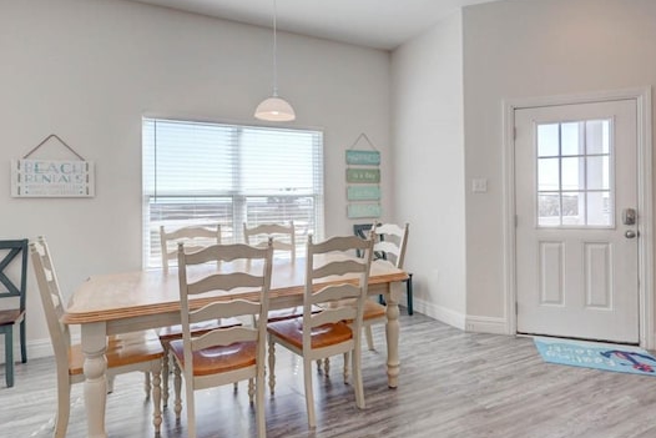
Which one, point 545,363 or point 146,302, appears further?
point 545,363

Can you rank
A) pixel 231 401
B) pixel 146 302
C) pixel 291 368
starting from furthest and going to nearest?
pixel 291 368 > pixel 231 401 > pixel 146 302

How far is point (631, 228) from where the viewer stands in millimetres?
3181

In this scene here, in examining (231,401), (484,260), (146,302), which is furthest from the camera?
(484,260)

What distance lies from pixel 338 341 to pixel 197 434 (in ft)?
2.88

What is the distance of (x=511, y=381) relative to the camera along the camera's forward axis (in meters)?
2.69

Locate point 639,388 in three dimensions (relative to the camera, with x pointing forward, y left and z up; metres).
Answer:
(2.55, -1.95, -1.06)

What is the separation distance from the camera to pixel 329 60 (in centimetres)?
421

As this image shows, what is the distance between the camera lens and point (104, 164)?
3.26m

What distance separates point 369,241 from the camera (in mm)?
2254

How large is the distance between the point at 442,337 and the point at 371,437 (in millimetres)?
1627

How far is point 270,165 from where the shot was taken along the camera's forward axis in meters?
3.97

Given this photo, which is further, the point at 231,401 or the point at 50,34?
the point at 50,34

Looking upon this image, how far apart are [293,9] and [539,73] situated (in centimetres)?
221

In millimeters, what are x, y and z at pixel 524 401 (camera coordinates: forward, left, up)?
(2436, -1173, -1084)

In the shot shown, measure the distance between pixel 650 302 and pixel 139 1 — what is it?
483 cm

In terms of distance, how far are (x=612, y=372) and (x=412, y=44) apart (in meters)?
3.44

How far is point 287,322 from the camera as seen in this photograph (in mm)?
2577

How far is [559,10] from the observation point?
3.26 meters

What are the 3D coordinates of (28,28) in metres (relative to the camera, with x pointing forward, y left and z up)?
(2.98, 2.29, 1.46)

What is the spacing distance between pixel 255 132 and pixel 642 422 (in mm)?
3511

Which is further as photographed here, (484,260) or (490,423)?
(484,260)

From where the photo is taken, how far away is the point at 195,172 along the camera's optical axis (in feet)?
11.9
